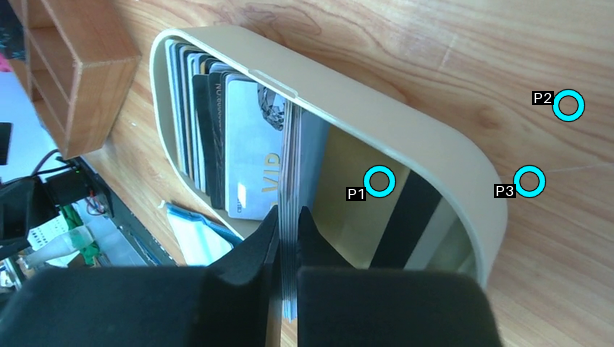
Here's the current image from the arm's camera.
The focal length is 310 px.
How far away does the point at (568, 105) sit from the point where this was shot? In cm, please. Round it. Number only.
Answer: 9
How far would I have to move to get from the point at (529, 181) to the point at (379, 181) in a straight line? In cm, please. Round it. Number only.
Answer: 5
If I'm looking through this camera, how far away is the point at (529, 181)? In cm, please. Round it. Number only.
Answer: 11
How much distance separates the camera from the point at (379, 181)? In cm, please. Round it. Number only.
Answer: 13
